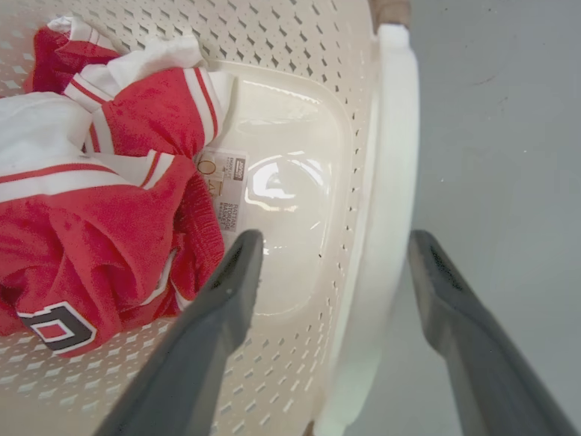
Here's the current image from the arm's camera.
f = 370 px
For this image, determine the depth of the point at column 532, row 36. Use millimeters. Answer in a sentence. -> The estimated depth of the point at column 532, row 36 from the camera is 236 millimeters.
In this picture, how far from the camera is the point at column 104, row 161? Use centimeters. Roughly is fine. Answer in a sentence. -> The estimated depth of the point at column 104, row 161 from the camera is 23 centimeters.
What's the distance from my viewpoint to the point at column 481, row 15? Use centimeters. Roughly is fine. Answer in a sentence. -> Seen from the camera, the point at column 481, row 15 lies at a depth of 24 centimeters.
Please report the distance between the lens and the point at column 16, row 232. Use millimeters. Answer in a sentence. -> In camera coordinates, the point at column 16, row 232 has a depth of 216 millimeters.
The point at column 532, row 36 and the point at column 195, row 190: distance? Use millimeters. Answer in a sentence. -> The straight-line distance between the point at column 532, row 36 and the point at column 195, row 190 is 255 millimeters.
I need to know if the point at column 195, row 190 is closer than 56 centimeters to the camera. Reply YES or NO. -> YES
